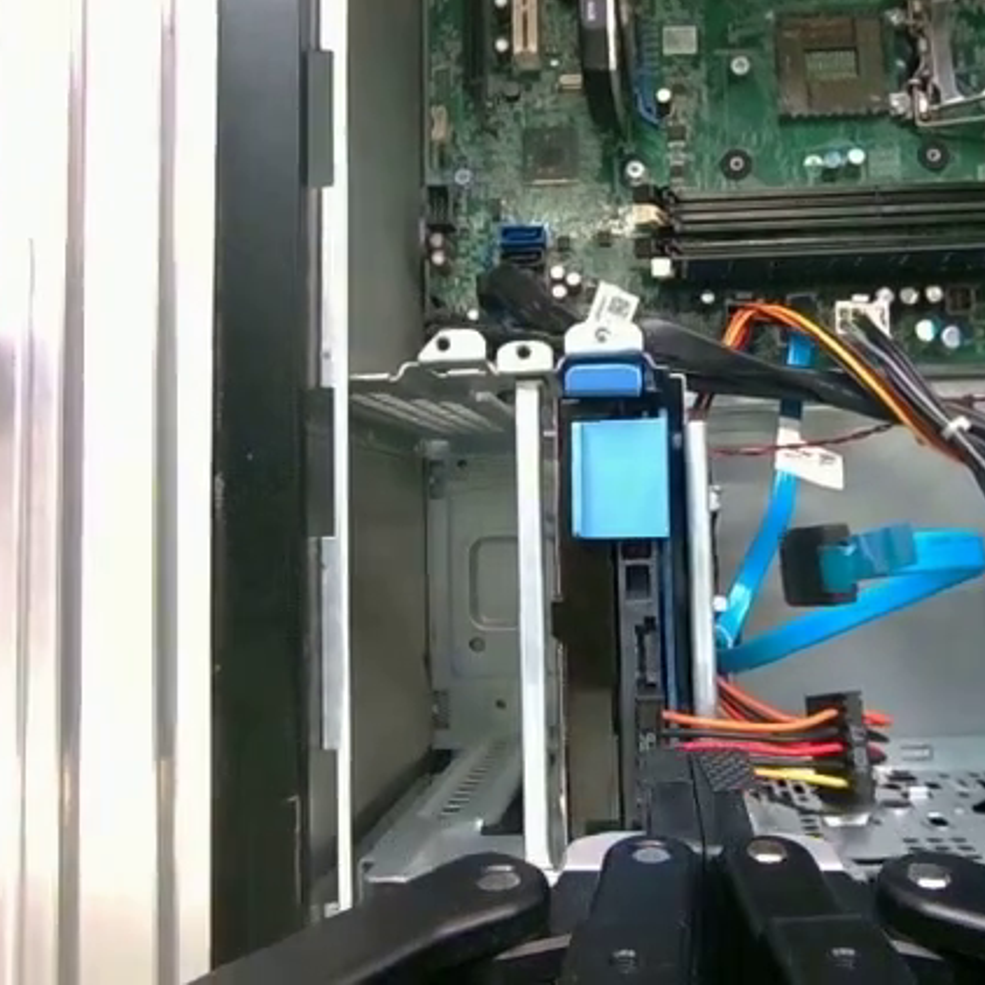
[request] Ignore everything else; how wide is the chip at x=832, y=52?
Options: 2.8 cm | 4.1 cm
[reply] 4.1 cm
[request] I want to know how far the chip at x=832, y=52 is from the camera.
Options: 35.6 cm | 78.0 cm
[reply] 35.6 cm
